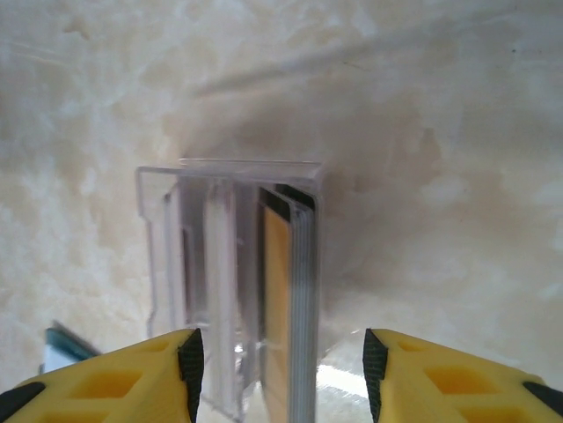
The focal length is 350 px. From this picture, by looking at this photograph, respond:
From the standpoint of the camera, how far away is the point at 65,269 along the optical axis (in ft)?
0.95

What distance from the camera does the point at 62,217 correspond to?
28.0 cm

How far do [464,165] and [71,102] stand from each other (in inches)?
10.27

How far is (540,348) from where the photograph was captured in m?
0.14

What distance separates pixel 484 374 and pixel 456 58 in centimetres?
11.8

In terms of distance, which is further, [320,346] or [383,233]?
[320,346]

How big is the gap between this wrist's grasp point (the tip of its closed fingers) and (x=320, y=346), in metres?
0.10

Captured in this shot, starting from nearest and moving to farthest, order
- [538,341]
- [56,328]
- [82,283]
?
[538,341], [82,283], [56,328]

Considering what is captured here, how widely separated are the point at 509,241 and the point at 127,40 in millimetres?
235

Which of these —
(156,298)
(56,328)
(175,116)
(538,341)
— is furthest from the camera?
(56,328)

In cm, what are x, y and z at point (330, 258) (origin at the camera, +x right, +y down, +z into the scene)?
(2.4, 2.2, 17.3)

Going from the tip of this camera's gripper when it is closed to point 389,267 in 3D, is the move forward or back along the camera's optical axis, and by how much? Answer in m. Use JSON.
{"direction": "forward", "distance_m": 0.067}

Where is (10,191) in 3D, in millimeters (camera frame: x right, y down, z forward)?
(-249, -22, 313)

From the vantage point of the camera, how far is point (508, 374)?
65 mm

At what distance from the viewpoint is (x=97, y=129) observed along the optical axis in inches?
9.51

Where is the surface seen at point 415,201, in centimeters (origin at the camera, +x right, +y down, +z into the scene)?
(5.8, -0.6, 15.0)

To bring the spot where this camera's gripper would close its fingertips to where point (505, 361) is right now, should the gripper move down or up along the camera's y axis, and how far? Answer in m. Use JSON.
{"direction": "down", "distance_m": 0.026}

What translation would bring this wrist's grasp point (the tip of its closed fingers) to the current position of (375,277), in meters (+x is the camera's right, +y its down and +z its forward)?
(0.044, -0.006, 0.071)

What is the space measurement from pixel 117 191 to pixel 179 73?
96 millimetres

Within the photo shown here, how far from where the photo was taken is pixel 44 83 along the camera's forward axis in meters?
0.26

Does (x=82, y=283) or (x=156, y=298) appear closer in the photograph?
(x=156, y=298)

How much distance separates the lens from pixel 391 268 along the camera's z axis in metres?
0.16

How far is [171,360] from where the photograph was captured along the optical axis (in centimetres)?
7.2

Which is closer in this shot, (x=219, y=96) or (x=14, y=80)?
(x=219, y=96)

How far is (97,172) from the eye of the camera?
249mm

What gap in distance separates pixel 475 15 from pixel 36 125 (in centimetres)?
30.9

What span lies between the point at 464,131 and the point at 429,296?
72 mm
